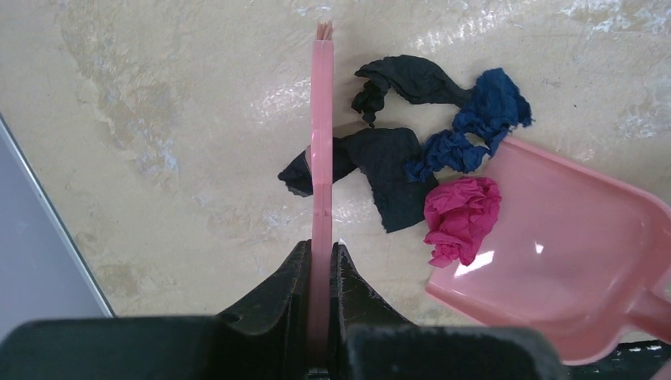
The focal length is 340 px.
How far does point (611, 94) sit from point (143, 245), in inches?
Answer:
Roughly 16.6in.
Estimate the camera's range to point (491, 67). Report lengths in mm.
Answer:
Its depth is about 235mm.
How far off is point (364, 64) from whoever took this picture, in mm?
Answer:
Point (364, 64) sits about 250mm away.
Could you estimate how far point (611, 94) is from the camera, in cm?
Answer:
Maybe 22.7cm.
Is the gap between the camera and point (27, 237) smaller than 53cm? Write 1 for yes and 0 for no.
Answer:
1
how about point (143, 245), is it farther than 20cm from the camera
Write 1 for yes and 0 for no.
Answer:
1
